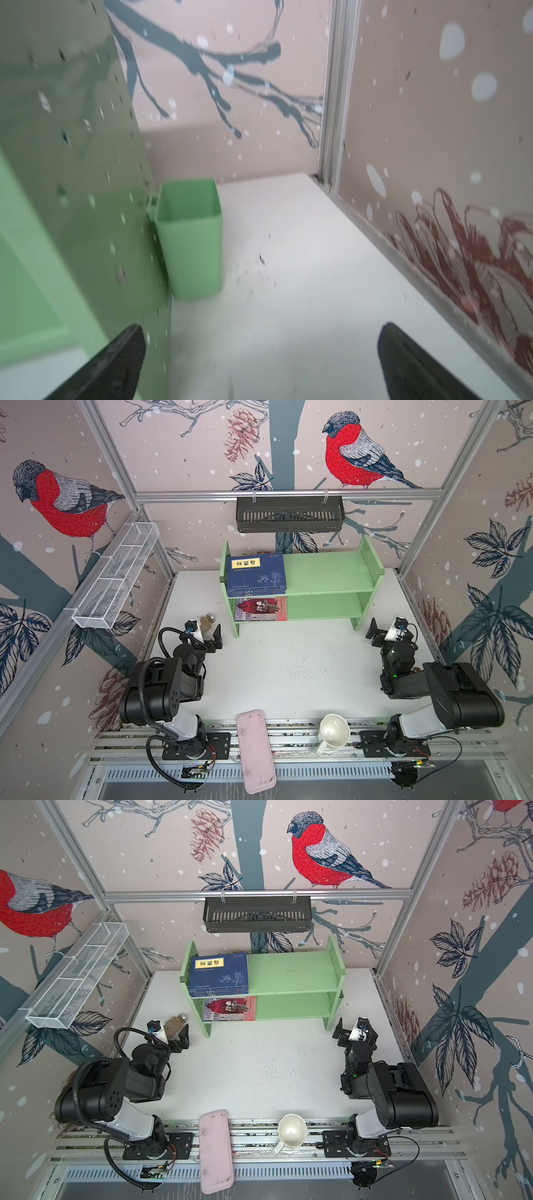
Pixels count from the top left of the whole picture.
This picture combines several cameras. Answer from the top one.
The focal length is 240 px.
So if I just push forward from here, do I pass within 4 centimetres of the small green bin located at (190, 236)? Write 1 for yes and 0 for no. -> 0
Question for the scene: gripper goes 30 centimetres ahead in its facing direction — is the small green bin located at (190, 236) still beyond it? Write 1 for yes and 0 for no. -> 0
